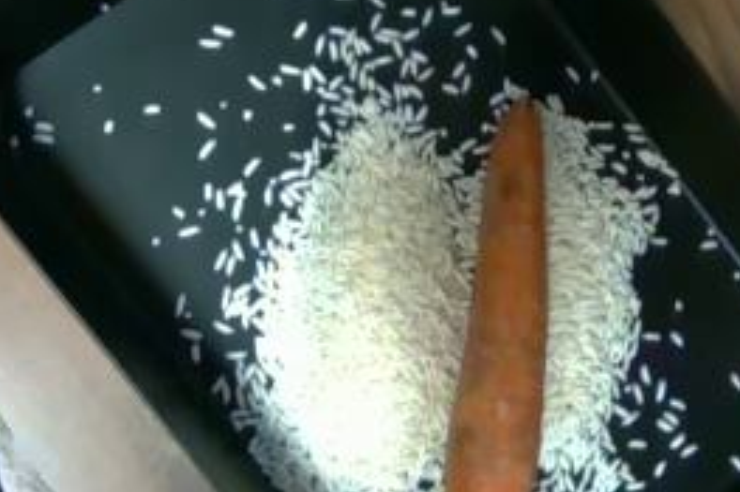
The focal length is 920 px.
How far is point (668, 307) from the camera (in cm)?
30.9
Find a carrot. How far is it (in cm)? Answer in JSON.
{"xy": [496, 417], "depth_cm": 26.3}
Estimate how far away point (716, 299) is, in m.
0.314
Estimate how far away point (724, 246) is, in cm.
31.7
